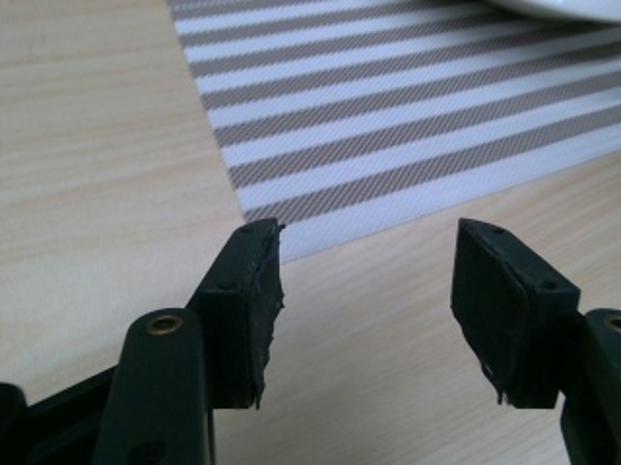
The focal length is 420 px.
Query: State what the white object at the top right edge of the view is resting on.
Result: the striped placemat
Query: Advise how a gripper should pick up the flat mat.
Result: Pinch it lightly by an edge or corner and lift slowly so that anything on it doesn't slide off.
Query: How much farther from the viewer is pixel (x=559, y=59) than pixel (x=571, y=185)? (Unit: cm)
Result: 4.7 centimeters
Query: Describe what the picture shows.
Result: Two black gripper fingers are open above a light wood-grain surface with a gray and white striped placemat, and part of a smooth white object is visible at the top right.
